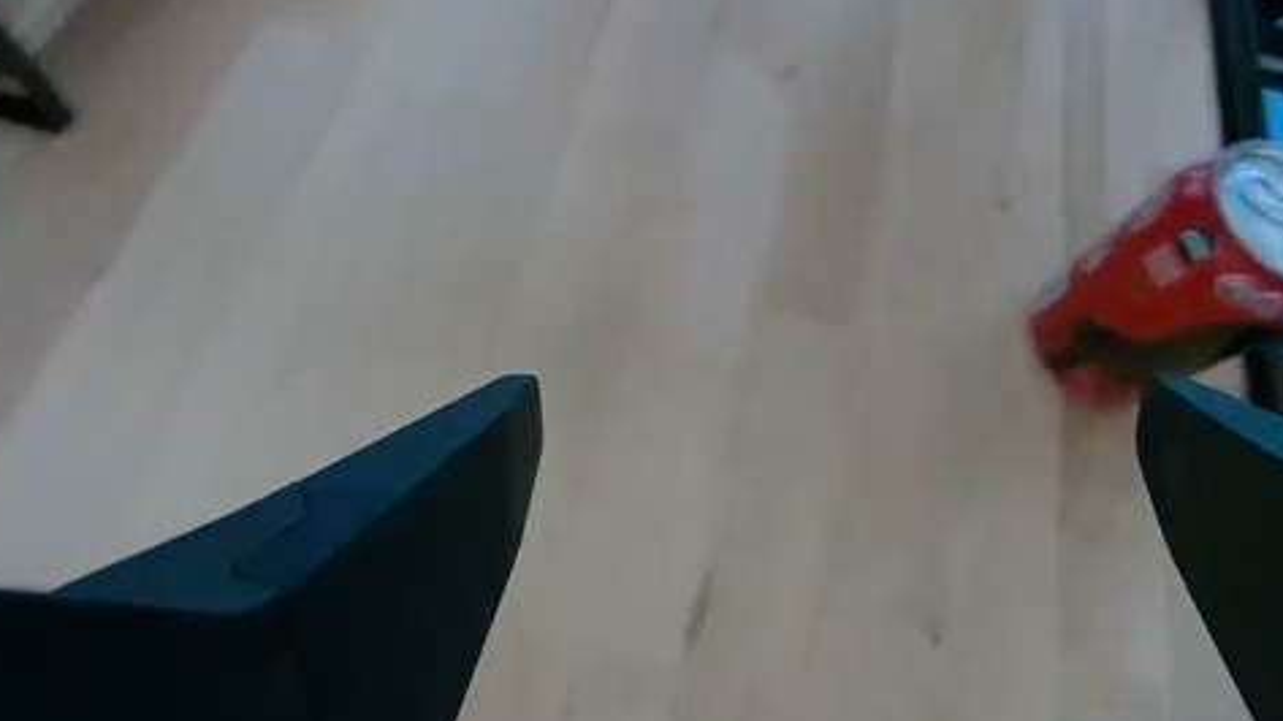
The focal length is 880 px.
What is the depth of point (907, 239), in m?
0.397
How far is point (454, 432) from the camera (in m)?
0.087
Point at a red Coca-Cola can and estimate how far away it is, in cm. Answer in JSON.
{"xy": [1224, 261], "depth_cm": 28.3}
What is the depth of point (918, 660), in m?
0.317
